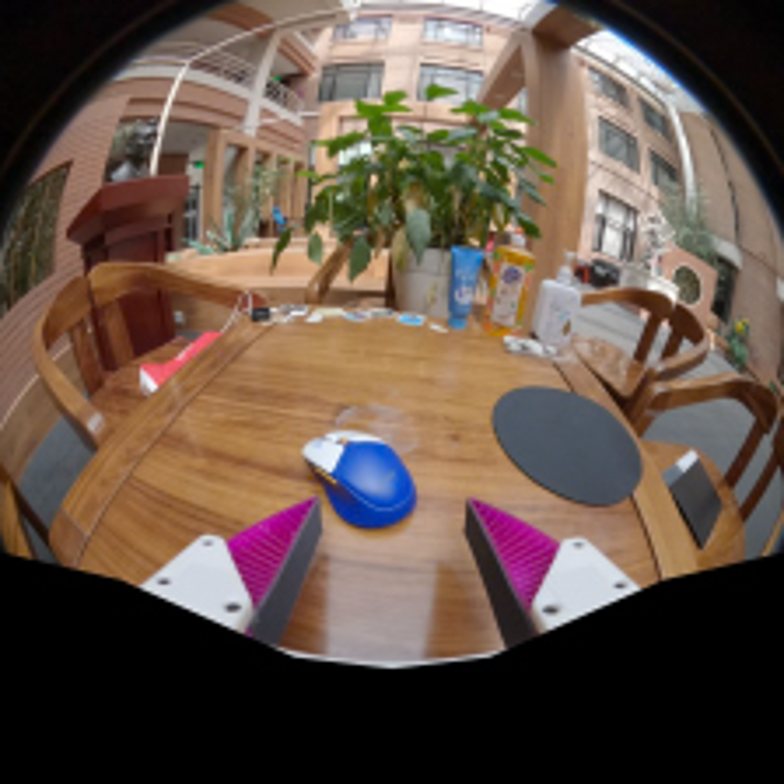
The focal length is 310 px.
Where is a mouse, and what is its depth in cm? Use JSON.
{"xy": [362, 477], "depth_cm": 21.3}
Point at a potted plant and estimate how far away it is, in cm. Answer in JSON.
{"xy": [400, 194], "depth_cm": 83.3}
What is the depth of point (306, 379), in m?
0.381
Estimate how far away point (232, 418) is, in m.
0.302
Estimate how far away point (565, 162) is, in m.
1.067
